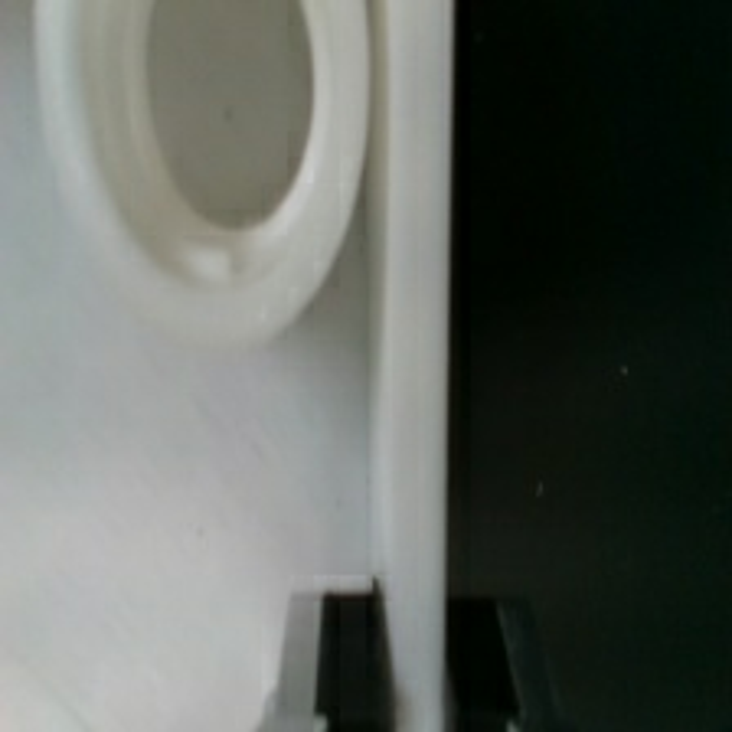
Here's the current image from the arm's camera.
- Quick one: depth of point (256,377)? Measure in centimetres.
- 8.2 centimetres
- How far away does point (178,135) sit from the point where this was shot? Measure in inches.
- 2.9 inches
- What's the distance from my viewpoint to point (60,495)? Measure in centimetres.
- 8.2 centimetres
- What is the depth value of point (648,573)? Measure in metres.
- 0.082 metres
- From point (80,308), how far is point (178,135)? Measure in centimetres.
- 2.1 centimetres
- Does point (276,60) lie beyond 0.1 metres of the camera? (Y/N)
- N
